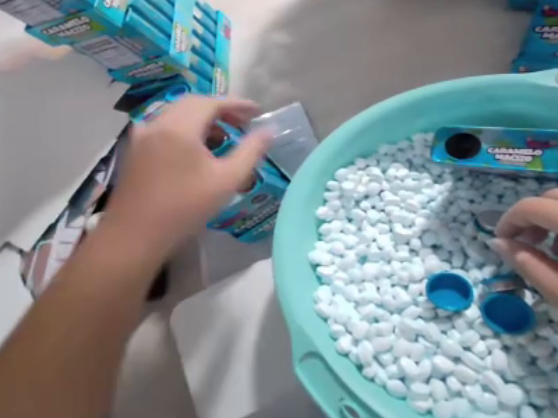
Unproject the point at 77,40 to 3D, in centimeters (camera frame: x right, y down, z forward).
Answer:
(-19.7, -21.8, 40.5)

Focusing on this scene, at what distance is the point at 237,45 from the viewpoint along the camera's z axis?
58.8 cm

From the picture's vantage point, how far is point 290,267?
1.125 ft

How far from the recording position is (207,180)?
0.937 ft

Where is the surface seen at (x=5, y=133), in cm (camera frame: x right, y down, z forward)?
(-31.7, -12.1, 53.0)

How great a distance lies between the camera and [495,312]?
0.285 m

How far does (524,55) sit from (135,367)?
53.6cm

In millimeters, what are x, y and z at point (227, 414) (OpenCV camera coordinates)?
(-35, 192, 409)

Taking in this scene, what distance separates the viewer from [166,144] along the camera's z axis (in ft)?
0.893

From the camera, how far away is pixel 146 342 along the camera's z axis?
0.502 metres

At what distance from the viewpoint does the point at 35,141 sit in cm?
52.1

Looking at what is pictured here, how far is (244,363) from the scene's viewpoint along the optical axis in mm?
414

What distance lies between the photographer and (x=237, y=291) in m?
0.435
